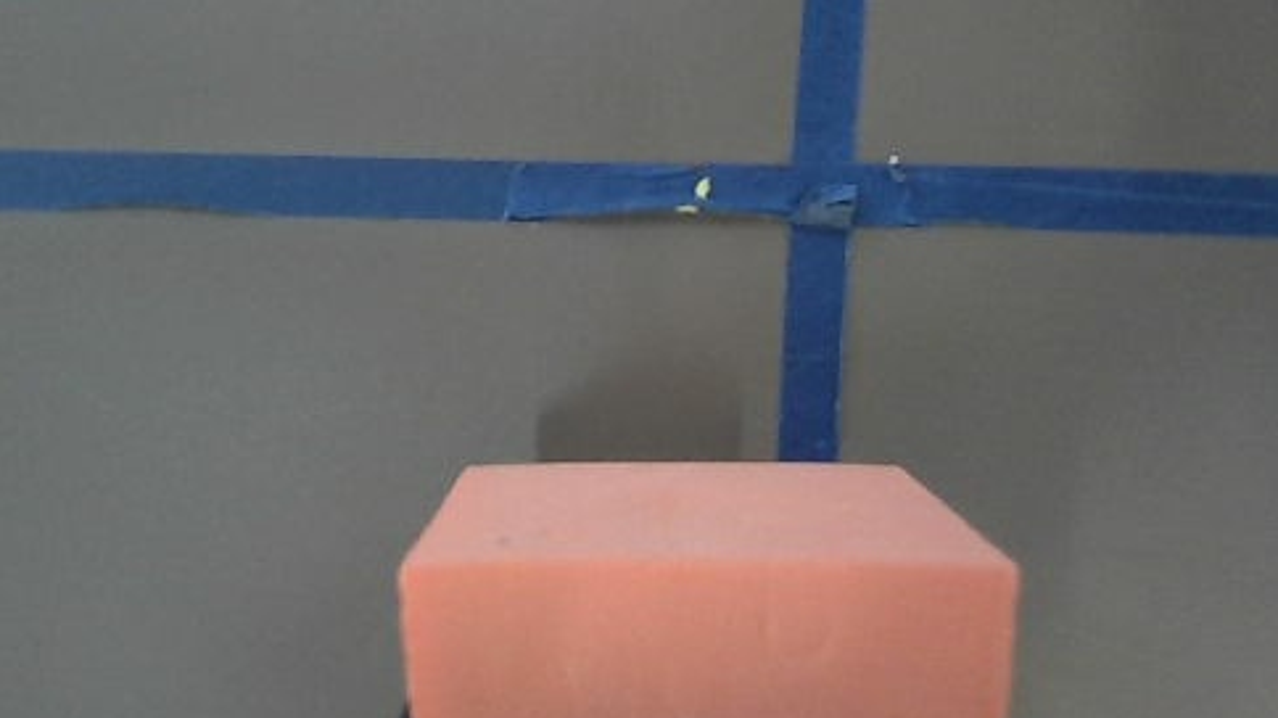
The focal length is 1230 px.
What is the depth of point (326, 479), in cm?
20.3
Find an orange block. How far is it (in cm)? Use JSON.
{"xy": [708, 690], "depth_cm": 12.5}
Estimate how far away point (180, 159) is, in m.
0.202
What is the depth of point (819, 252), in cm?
19.8
